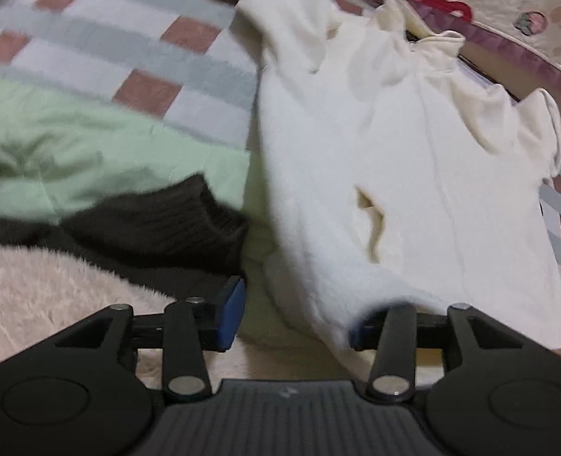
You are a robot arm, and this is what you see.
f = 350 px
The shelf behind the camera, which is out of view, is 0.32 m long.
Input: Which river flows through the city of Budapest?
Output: The Danube flows through Budapest.
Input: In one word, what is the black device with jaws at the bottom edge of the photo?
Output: Gripper
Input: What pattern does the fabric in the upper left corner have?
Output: It has a checked pattern of brown, grey and white squares.
Input: The checked sheet at <119, 32> is less than 200 mm from camera, true? Answer in JSON.
Output: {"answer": false}
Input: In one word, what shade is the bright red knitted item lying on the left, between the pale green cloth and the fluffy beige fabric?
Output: Black
Input: Need depth of the dark knit garment at <106, 233> from the camera. (in mm) Answer in JSON.
Output: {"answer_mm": 263}
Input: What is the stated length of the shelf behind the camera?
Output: The shelf is stated to be 0.32 m long.
